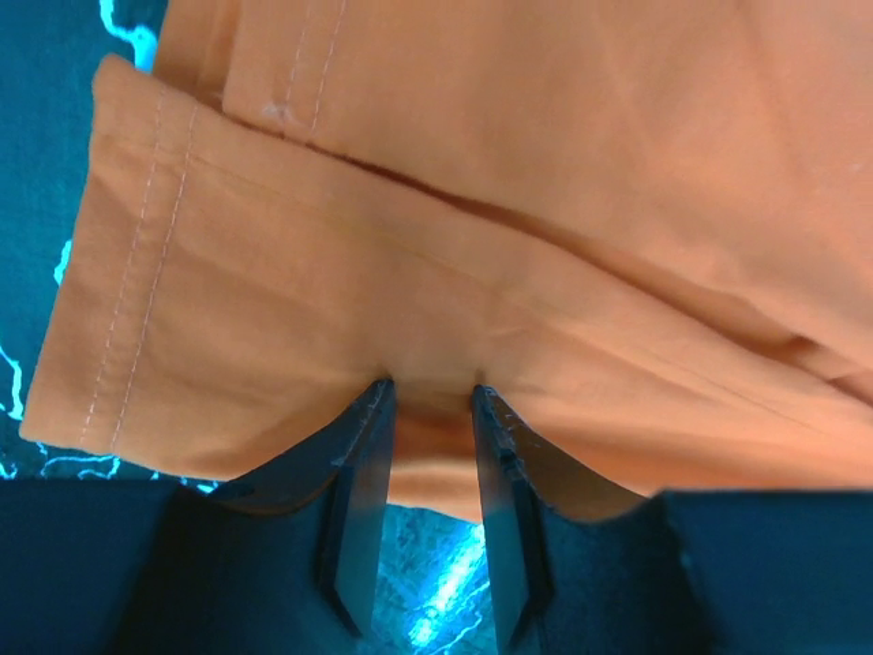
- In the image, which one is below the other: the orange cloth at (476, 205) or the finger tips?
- In the image, the finger tips are below the orange cloth at (476, 205).
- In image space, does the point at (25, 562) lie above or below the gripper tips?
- The point at (25, 562) appears below the gripper tips in the picture.
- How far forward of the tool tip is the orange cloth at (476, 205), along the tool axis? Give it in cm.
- Something like 2.7 cm.
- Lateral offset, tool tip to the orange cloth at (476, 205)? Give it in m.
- Should be 0.011 m right.
